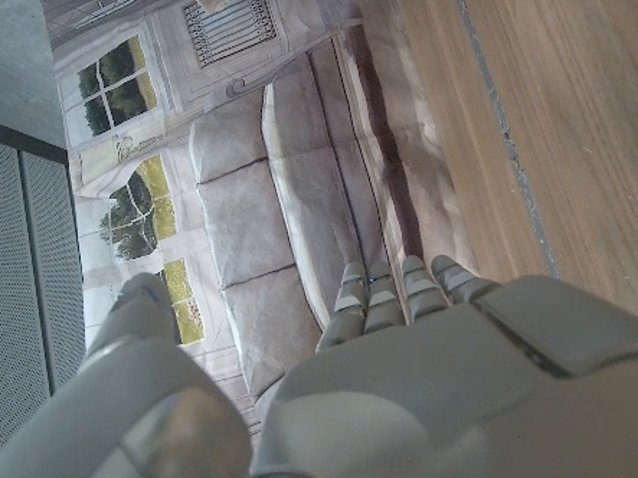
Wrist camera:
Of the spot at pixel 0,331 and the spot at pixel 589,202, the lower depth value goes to the spot at pixel 589,202.
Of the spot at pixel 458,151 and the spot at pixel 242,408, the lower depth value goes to the spot at pixel 458,151.
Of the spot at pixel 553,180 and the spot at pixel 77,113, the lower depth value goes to the spot at pixel 553,180.
